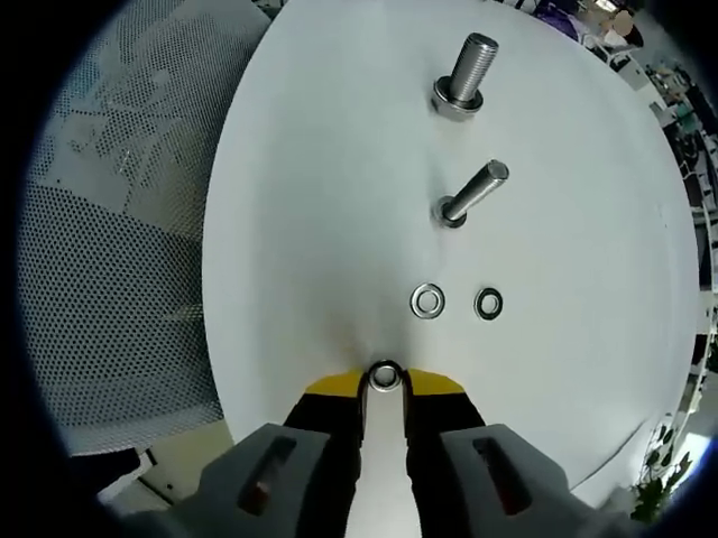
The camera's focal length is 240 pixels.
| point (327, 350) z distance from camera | 4.9 inches |
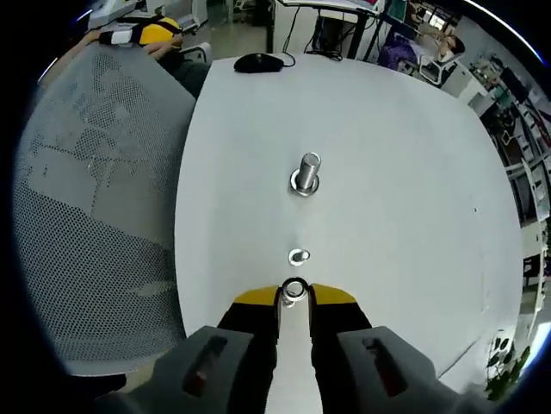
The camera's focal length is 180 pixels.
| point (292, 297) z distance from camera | 4.6 inches |
